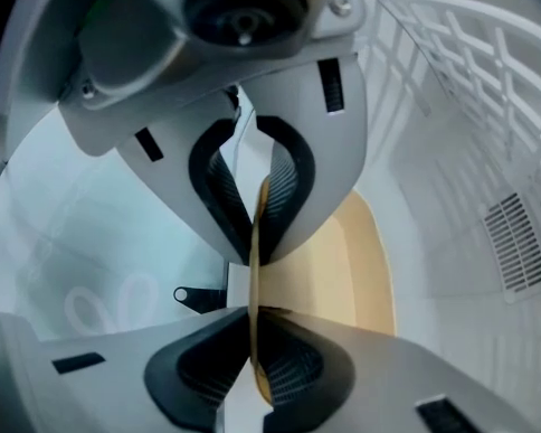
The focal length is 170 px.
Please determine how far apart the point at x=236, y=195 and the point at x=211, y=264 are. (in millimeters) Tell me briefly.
As the crow flies, the point at x=236, y=195 to the point at x=211, y=264 is 95 mm.
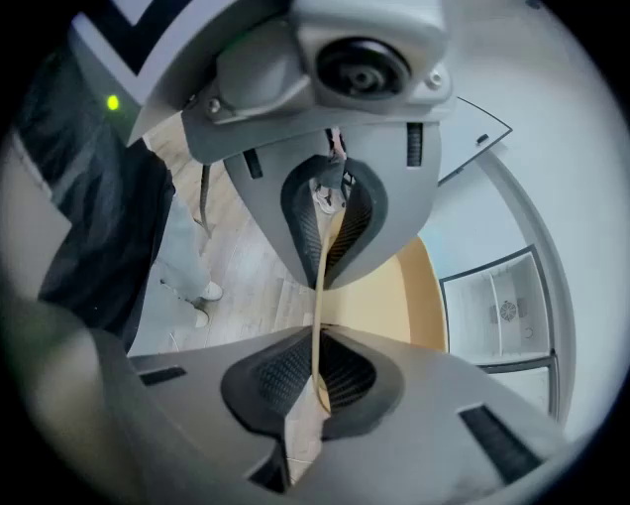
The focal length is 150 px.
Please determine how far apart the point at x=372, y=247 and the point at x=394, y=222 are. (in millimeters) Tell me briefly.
As the crow flies, the point at x=372, y=247 to the point at x=394, y=222 is 22 mm.
